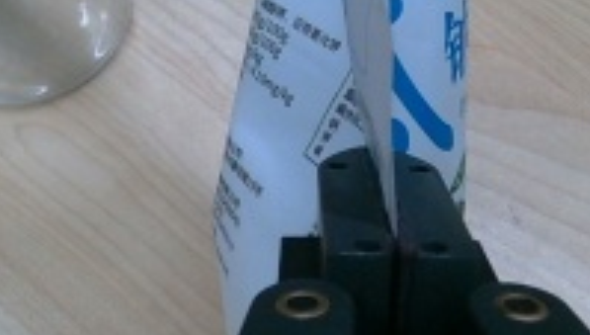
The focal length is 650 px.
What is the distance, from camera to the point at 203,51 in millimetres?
231

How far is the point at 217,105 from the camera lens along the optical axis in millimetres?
223

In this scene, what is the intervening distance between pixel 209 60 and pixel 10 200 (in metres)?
0.080

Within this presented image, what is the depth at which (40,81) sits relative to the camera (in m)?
0.212

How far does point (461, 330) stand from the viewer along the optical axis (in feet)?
0.247

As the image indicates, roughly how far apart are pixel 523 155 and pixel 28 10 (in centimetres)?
16.3

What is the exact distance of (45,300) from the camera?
19.5 cm

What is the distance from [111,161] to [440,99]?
129mm

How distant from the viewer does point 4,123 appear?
8.56 inches

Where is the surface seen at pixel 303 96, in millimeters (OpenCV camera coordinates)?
(2, -14, 124)

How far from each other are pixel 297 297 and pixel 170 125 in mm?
152

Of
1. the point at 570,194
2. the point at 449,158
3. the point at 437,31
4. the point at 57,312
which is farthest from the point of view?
the point at 570,194

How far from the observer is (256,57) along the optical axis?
0.423 feet

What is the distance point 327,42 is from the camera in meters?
0.117

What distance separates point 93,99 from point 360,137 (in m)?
0.130

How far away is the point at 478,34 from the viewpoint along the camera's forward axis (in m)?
0.239

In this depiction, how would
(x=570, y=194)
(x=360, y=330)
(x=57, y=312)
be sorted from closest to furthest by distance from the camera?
1. (x=360, y=330)
2. (x=57, y=312)
3. (x=570, y=194)

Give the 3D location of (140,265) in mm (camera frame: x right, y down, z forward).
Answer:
(-47, 30, 200)

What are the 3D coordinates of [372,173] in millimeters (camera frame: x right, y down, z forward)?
(13, 1, 107)

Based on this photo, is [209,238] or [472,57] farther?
[472,57]

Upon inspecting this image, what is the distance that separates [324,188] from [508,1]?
0.587 ft

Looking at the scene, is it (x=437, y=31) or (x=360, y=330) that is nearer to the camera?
(x=360, y=330)

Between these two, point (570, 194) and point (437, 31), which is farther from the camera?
point (570, 194)
